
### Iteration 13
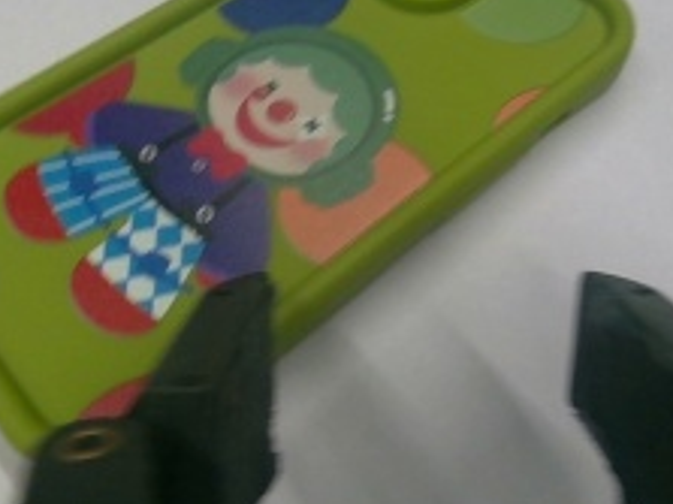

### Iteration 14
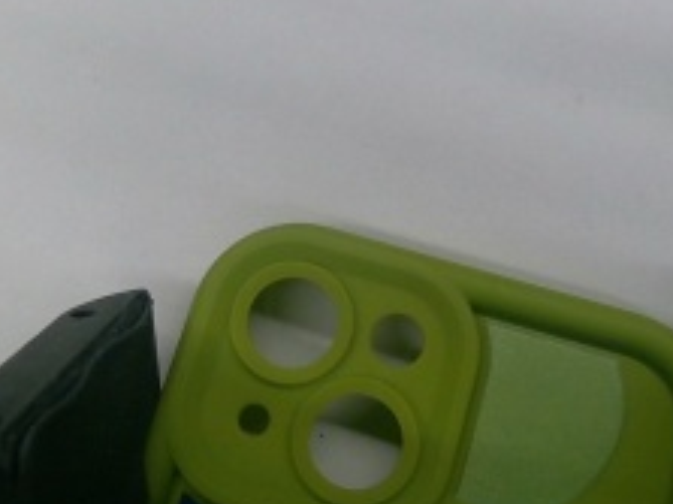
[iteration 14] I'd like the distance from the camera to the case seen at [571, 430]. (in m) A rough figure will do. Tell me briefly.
About 0.08 metres from the camera.
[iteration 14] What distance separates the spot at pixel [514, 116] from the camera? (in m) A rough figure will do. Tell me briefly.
Approximately 0.11 metres.
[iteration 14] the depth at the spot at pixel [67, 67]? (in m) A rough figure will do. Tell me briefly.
About 0.12 metres from the camera.
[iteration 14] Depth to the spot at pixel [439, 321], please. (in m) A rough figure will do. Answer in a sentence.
It's 0.08 metres away.
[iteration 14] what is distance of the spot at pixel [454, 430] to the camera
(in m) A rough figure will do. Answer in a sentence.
It's 0.08 metres away.
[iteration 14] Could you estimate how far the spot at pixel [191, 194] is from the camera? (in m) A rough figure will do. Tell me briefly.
Roughly 0.11 metres from the viewpoint.
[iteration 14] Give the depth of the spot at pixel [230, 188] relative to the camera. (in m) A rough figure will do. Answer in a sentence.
The spot at pixel [230, 188] sits about 0.11 metres away.
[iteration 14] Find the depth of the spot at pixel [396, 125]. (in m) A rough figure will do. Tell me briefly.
0.11 metres, roughly.
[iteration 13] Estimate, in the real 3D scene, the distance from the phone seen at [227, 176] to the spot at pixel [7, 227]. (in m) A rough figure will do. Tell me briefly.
Looks like 0.04 metres.
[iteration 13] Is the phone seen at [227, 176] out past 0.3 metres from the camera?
no
